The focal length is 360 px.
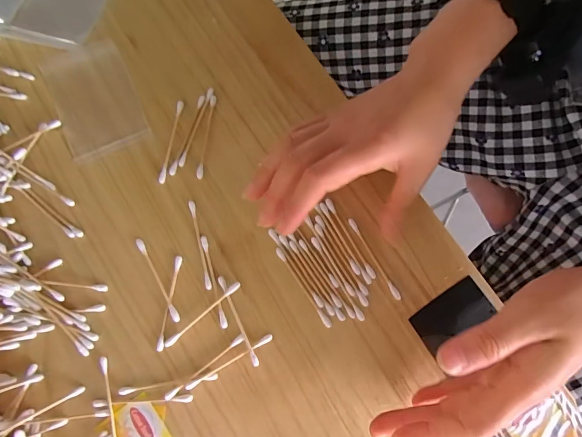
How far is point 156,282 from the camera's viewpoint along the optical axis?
276 millimetres

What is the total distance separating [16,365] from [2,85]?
9.03 inches

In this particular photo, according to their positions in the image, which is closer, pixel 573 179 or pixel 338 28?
pixel 573 179

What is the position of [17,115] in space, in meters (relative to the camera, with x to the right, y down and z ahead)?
(-0.232, -0.087, 0.304)

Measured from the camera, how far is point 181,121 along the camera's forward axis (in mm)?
301

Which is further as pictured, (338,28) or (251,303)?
(338,28)

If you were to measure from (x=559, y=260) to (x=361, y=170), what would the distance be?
0.711ft

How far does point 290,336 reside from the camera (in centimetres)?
27.0

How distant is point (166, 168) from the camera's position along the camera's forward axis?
292 mm

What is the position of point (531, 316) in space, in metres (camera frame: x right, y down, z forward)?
(0.126, 0.052, 0.190)

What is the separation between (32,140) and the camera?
0.965ft

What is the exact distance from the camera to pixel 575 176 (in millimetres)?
306

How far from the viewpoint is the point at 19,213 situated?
283 millimetres

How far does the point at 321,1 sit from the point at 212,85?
146mm

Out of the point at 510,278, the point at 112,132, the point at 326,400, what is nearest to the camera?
the point at 326,400

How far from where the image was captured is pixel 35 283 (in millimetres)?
264

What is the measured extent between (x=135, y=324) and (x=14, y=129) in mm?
196

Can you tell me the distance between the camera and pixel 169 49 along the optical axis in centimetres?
32.3

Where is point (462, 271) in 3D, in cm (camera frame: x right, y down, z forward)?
(13.3, 4.1, 28.1)

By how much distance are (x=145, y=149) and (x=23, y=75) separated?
0.127 metres

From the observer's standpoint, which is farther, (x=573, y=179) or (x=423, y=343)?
(x=573, y=179)

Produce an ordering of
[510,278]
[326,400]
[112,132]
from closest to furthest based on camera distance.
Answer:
1. [326,400]
2. [112,132]
3. [510,278]

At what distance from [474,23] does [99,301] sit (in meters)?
0.330
